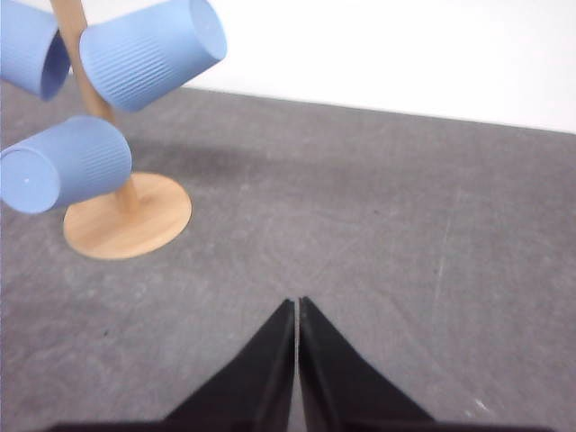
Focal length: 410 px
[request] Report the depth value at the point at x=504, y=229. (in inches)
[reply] 20.7
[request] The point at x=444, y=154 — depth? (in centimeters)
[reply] 64.7
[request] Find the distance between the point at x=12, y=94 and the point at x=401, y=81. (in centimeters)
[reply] 69.3
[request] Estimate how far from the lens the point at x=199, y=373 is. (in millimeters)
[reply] 371
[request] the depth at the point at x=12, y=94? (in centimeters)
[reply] 73.1
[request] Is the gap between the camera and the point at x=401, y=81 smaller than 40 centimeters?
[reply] nope
